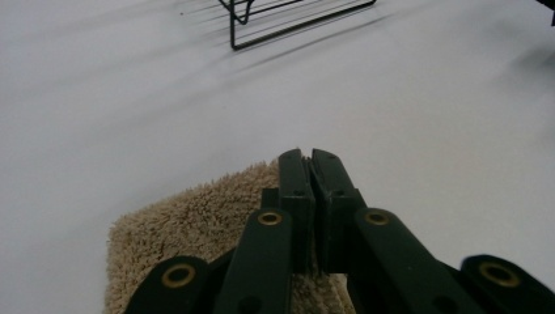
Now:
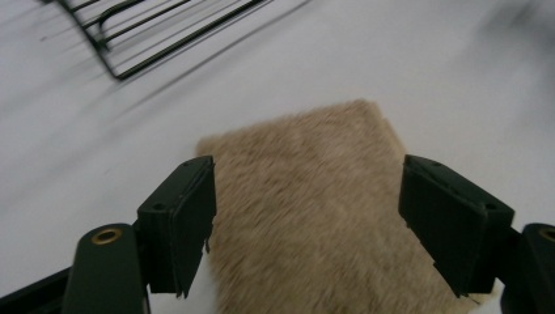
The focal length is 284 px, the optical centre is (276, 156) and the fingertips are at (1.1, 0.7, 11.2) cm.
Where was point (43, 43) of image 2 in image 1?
[181, 17]
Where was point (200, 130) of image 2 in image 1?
[291, 96]
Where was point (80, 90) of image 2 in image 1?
[206, 52]
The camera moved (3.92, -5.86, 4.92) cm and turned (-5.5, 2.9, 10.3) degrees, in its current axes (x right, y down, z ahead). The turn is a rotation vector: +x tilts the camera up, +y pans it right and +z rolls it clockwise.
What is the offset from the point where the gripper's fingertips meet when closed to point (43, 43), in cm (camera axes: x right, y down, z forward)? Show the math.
Match in image 1: (181, 17)
Lens distortion: small
With the camera's turn undone = (181, 17) rotated by (5.5, -2.9, -10.3) degrees = (132, 1)
Parallax in x = 132 - 43 = 89 px
Pixels from centre = 132 - 276 = -144 px
Depth = (focal length · move right - pixels from centre · move ahead) / parallax = (284 · 3.92 - (-144) · 4.92) / 89 = (1113.28 - (-708.48)) / 89 = 1821.76 / 89 = 20.5 cm
Right of the camera ≈ -17.0 cm
Down from the camera ≈ -8.2 cm
Offset = (right, down, depth) - fingertips = (-17.0, -8.2, 20.5) - (1.1, 0.7, 11.2) = (-18.1, -8.9, 9.3) cm
Between the fingers? no
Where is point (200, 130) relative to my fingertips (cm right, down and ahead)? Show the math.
Match in image 1: (291, 96)
Lens distortion: small
With the camera's turn undone = (291, 96) rotated by (5.5, -2.9, -10.3) degrees = (263, 67)
Parallax in x = 263 - 200 = 63 px
Pixels from centre = 263 - 276 = -13 px
Depth = (focal length · move right - pixels from centre · move ahead) / parallax = (284 · 3.92 - (-13) · 4.92) / 63 = (1113.28 - (-63.96)) / 63 = 1177.24 / 63 = 18.7 cm
Right of the camera = (x - centre x) · depth / focal length = (200 - 276) · 18.7 / 284 = -5.0 cm
Down from the camera = (y - centre y) · depth / focal length = (130 - 156) · 18.7 / 284 = -1.7 cm
Offset = (right, down, depth) - fingertips = (-5.0, -1.7, 18.7) - (1.1, 0.7, 11.2) = (-6.1, -2.4, 7.5) cm
Between the fingers? no
